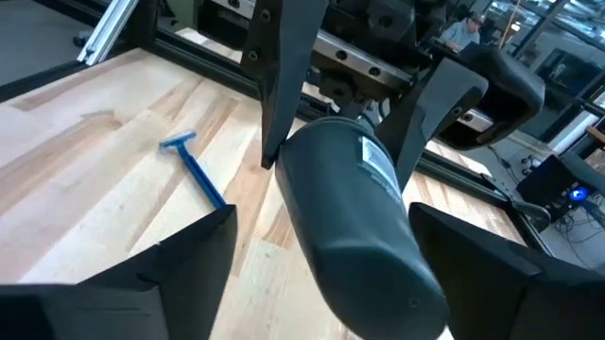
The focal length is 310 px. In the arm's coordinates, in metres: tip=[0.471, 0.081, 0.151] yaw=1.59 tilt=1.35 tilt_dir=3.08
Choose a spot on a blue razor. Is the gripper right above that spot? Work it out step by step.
Blue razor: pixel (198, 175)
Going straight down, the gripper lands at: (330, 220)
Offset right in the picture ≈ -0.073 m
Offset up in the picture ≈ 0.183 m
Picture right, in the arm's axes = (cos(yaw), sin(yaw)) = (cos(1.59), sin(1.59)) = (-0.019, 1.000)
Picture up, in the arm's axes = (-sin(yaw), cos(yaw)) = (-1.000, -0.019)
Move = offset right · picture right + offset up · picture up = -0.073 · (-0.019, 1.000) + 0.183 · (-1.000, -0.019) = (-0.182, -0.076) m
Goal = tip + move = (0.471, 0.081) + (-0.182, -0.076) = (0.289, 0.005) m
Length of the move = √((-0.182)² + (-0.076)²) = 0.197 m
Lined up (within 0.02 m)? 0.197 ≥ 0.02, so no
